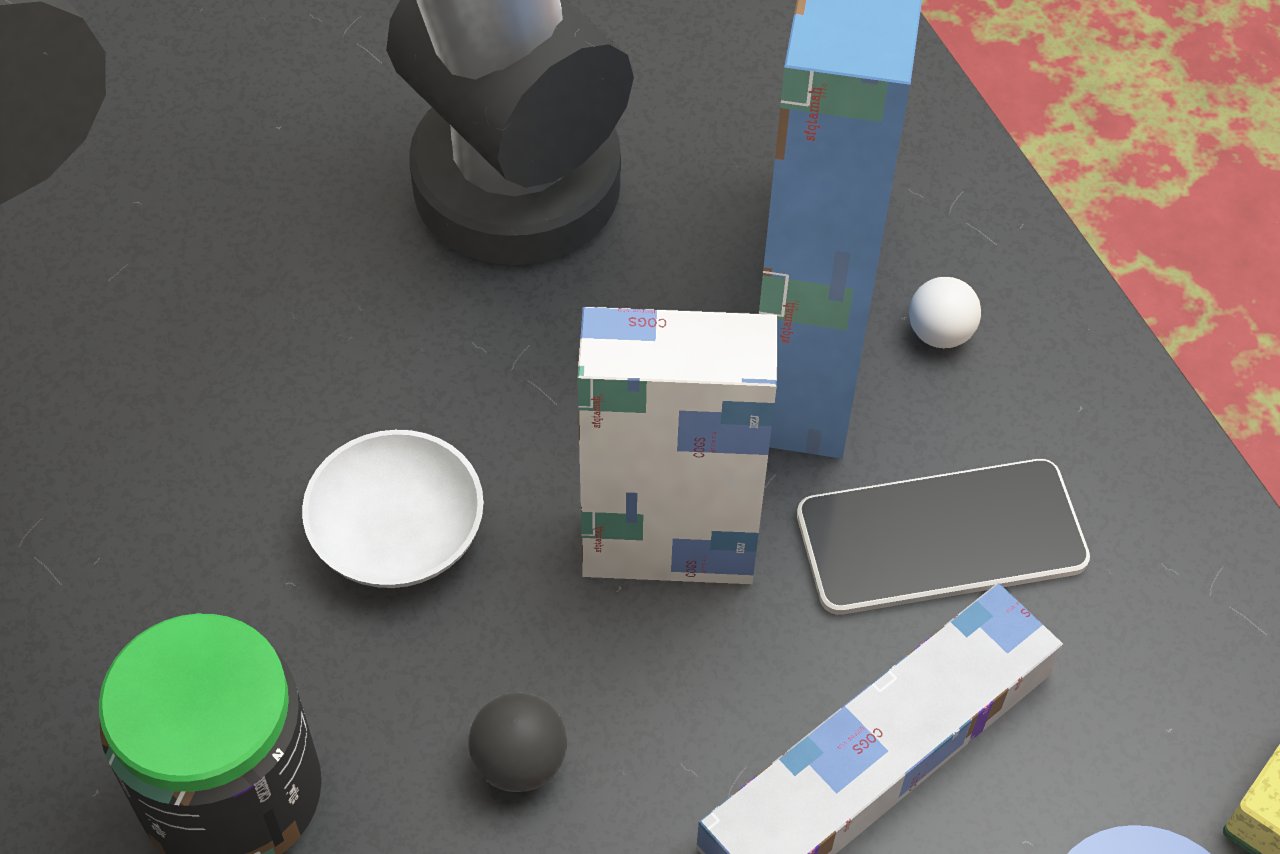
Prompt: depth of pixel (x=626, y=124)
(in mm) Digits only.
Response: 1214

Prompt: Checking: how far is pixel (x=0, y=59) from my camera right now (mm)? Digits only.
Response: 715

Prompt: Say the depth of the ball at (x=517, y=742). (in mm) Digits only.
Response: 941

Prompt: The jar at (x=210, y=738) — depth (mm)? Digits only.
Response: 870

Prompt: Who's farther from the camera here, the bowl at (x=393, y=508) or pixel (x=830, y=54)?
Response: bowl at (x=393, y=508)

